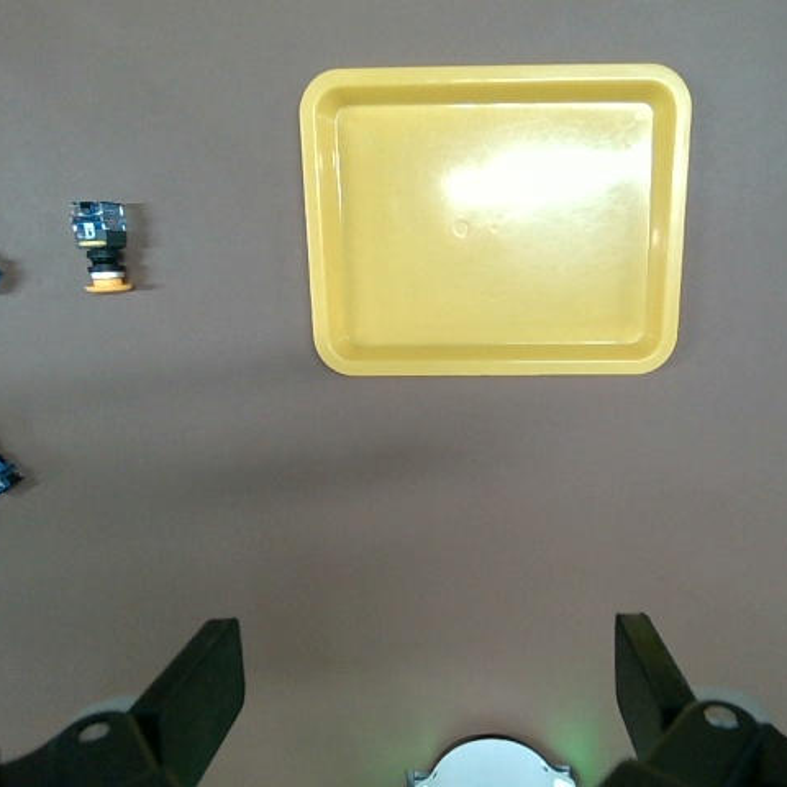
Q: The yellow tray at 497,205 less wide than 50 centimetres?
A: yes
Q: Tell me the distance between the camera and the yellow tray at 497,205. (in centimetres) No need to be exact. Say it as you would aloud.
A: fifty-eight centimetres
